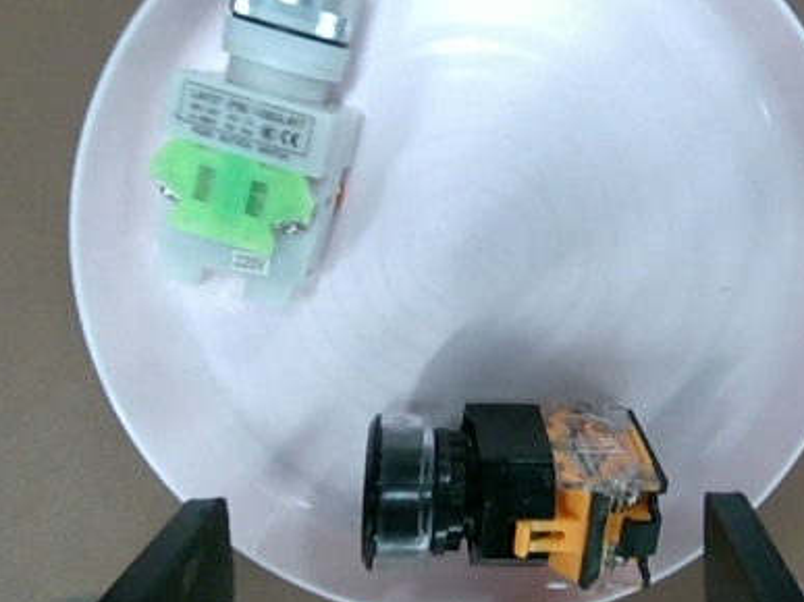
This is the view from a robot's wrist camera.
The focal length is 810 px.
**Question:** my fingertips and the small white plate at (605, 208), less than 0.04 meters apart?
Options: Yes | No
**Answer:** No

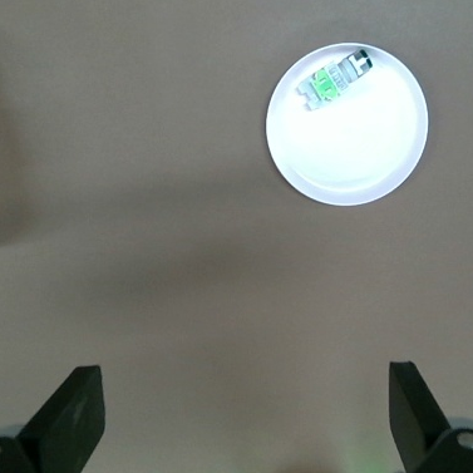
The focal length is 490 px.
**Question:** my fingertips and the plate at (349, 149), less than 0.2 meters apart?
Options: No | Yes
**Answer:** No

